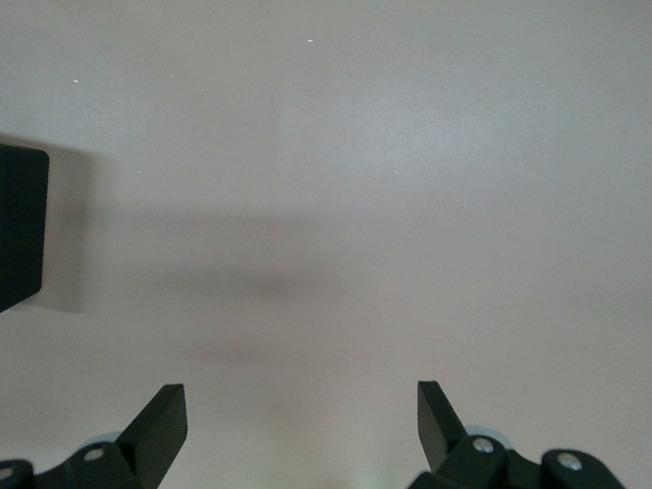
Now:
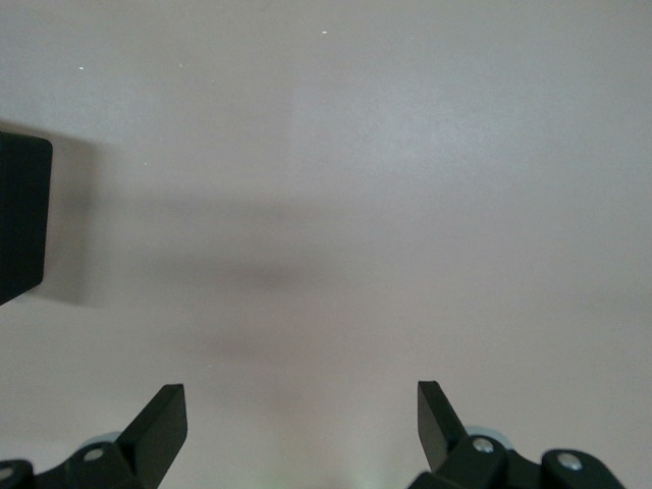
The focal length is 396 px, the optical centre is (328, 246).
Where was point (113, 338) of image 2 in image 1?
[111, 344]
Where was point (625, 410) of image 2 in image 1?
[617, 403]
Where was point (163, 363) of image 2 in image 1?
[161, 367]
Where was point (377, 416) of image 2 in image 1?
[373, 415]
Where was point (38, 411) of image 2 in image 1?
[38, 418]
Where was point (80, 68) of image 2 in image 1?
[75, 81]
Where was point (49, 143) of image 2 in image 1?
[46, 154]
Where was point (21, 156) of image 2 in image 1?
[19, 167]
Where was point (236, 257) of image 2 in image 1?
[230, 261]
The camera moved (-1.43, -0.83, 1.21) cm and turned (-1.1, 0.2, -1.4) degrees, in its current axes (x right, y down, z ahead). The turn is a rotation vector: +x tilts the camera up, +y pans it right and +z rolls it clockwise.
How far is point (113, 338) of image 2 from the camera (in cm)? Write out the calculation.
Match in image 1: (111, 344)
Lens distortion: small
With the camera's turn undone = (111, 344) rotated by (1.1, -0.2, 1.4) degrees = (108, 331)
Disparity in y = 331 - 338 = -7 px, too small to triangulate
Depth ≈ 61.7 cm
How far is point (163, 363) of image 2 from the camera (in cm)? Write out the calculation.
Match in image 1: (161, 367)
Lens distortion: small
With the camera's turn undone = (161, 367) rotated by (1.1, -0.2, 1.4) degrees = (157, 355)
Disparity in y = 355 - 363 = -8 px, too small to triangulate
Depth ≈ 62.2 cm
